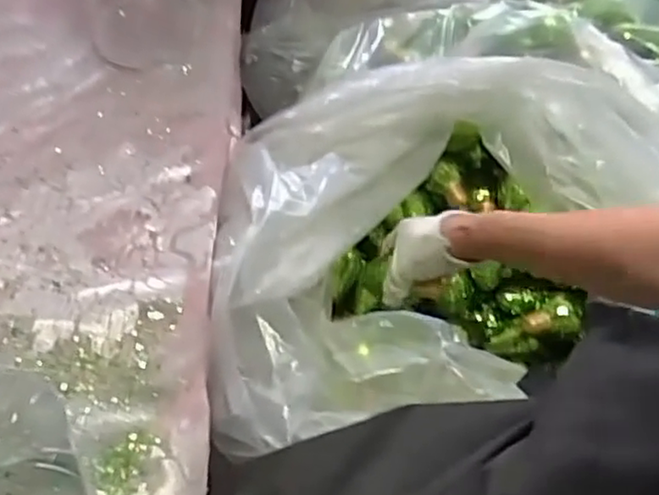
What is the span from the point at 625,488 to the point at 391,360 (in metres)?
0.369

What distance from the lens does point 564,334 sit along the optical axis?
72.4 cm

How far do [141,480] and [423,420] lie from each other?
0.602ft

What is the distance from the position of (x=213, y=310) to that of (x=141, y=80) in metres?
0.257

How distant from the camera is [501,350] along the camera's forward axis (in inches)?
29.38

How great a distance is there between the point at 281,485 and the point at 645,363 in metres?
0.301

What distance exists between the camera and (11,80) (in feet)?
2.052

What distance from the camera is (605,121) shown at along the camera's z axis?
0.646 meters

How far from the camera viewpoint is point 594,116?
2.133 feet

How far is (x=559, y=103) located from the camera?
66.5cm

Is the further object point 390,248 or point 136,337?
point 390,248

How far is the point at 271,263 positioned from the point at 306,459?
164 millimetres

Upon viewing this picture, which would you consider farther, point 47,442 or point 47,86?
point 47,86

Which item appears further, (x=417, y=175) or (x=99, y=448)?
(x=417, y=175)

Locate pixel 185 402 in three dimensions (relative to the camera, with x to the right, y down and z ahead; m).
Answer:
(-0.098, 0.103, 0.455)

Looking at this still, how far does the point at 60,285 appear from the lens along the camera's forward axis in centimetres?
50.3

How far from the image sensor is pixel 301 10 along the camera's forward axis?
99.2 cm

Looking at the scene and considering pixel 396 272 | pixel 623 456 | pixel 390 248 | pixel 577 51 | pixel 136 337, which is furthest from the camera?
pixel 577 51

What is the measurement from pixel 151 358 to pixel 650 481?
0.351 meters

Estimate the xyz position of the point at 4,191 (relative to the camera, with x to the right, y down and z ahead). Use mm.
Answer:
(-277, -48, 553)

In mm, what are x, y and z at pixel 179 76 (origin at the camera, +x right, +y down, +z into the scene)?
(-146, -166, 626)

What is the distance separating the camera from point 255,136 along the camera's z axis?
0.652 m

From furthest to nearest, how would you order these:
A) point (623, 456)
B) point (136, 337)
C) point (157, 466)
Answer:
point (136, 337)
point (157, 466)
point (623, 456)
